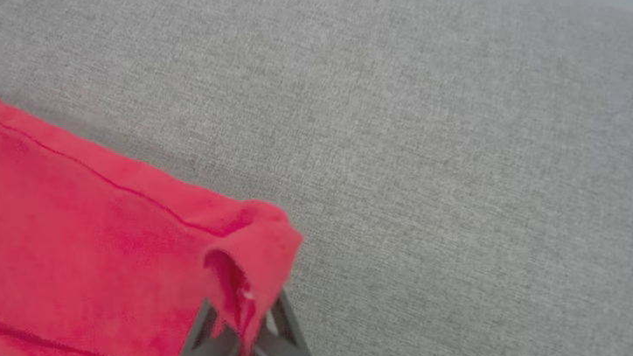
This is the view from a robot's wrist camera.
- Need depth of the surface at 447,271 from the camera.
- Around 20.6 centimeters
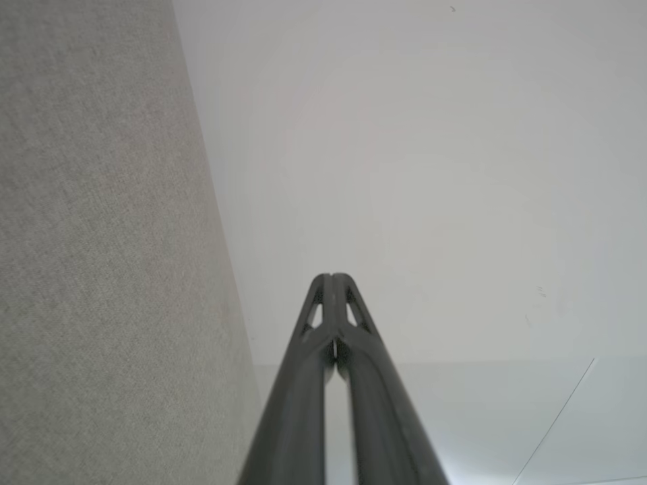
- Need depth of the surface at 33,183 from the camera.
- Around 15.8 centimeters
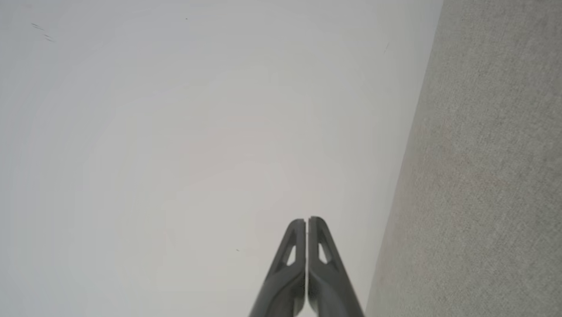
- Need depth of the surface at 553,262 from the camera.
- Around 14.3 centimeters
